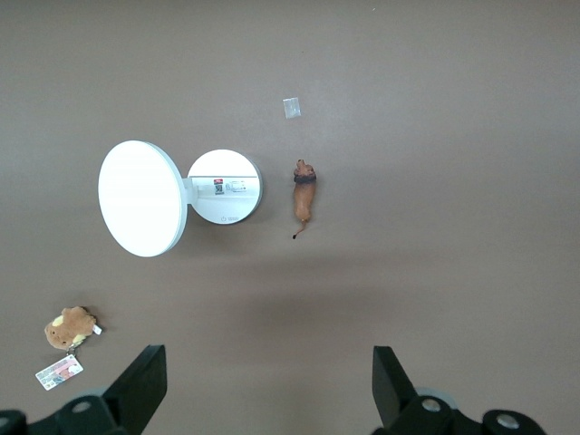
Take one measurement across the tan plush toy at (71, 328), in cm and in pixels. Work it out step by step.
Real size: about 5.7 cm
Edges: (59, 316), (82, 340)
Size in pixels = sqrt((82 - 59)^2 + (340 - 316)^2) = 33 px
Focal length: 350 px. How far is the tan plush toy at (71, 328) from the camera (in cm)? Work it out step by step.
Distance from the camera = focal length * real size / size in pixels = 350 * 5.7 / 33 = 60.5 cm
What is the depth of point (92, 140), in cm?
58.4
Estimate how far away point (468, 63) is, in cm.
53.6
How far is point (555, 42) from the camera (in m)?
0.525
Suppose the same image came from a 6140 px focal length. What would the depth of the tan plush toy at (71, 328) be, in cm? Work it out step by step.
Distance from the camera = focal length * real size / size in pixels = 6140 * 5.7 / 33 = 1060.5 cm
